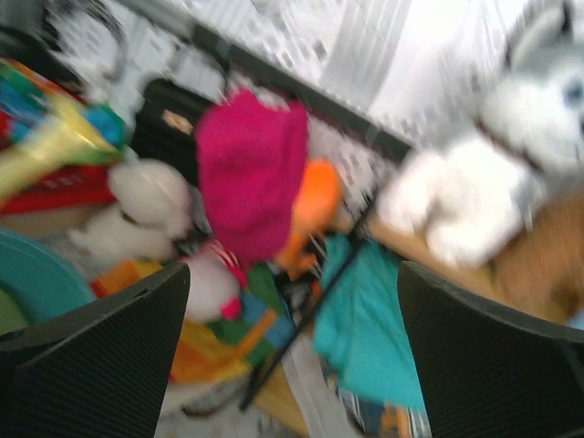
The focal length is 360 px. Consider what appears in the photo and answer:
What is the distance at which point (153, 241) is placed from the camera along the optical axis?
1.989 feet

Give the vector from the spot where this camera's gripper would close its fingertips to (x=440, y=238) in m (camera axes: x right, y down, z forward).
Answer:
(0.139, -0.005, 0.184)

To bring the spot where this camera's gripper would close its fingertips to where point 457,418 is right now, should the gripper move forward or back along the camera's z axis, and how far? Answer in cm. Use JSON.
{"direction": "back", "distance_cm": 5.4}

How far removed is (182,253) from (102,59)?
40.0cm

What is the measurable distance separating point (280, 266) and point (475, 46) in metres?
0.46

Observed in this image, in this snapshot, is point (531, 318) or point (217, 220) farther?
point (217, 220)

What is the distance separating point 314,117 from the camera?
0.56 meters

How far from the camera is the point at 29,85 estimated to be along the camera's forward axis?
0.57 metres

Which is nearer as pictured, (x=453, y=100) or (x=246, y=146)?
(x=246, y=146)

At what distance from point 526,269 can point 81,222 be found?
0.66 meters

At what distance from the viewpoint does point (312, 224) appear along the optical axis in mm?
540

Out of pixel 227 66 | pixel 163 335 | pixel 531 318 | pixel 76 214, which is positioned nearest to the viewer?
pixel 531 318

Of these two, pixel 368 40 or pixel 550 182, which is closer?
pixel 550 182

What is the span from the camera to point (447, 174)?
1.127 ft

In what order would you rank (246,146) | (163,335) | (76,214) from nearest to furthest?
(163,335) < (246,146) < (76,214)

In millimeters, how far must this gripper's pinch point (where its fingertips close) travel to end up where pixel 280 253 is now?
437

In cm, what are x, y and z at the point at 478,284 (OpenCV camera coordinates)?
(16.9, 5.5, 32.2)

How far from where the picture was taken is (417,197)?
13.61 inches

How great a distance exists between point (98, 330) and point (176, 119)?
54.0cm

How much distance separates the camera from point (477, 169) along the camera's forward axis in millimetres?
335

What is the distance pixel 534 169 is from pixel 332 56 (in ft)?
1.08

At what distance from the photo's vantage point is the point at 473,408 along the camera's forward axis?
0.09 metres

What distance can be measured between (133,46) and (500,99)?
608 millimetres

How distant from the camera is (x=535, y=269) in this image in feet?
1.00

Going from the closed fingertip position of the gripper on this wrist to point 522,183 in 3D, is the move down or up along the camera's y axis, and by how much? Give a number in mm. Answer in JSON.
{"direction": "up", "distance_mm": 56}

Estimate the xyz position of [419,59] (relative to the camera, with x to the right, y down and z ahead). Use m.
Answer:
(0.176, -0.229, 0.491)

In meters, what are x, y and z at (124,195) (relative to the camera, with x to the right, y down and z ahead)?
(-0.271, -0.046, 0.568)
